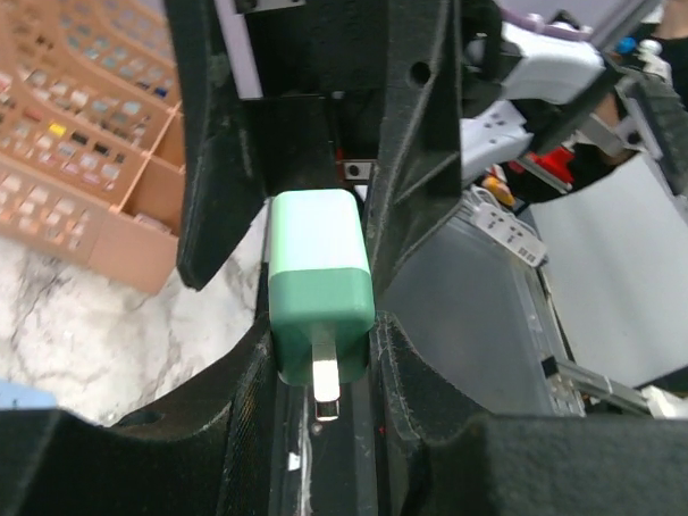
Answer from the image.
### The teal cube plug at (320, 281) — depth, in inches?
4.9 in

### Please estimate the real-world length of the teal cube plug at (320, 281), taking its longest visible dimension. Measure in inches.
2.4 in

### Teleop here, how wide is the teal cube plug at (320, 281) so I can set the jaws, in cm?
2.6 cm

